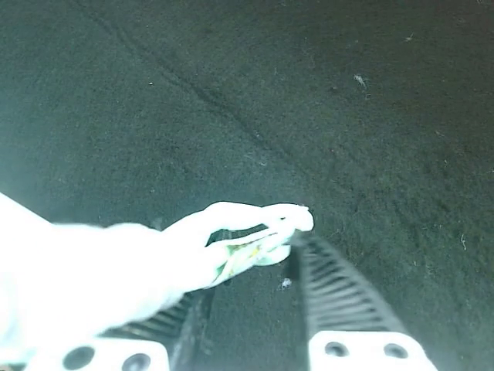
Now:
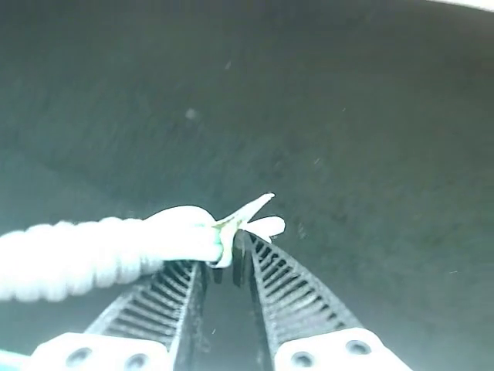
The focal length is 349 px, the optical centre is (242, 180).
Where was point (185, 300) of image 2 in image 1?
on the gripper
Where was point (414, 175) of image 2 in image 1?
out of view
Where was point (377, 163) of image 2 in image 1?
out of view
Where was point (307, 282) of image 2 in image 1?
on the gripper
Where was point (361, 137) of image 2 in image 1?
out of view
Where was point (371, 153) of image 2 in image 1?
out of view
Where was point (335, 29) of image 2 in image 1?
out of view
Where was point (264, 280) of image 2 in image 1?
on the gripper
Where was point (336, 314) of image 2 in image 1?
on the gripper
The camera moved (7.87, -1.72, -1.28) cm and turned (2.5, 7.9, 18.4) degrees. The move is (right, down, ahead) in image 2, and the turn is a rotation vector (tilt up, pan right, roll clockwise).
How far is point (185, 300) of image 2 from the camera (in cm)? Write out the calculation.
Same point in image 1: it moves with the camera, so can't triangulate
Depth ≈ 9.7 cm
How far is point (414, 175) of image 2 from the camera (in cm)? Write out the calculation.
Same point in image 1: out of view, so can't triangulate
Depth ≈ 25.9 cm
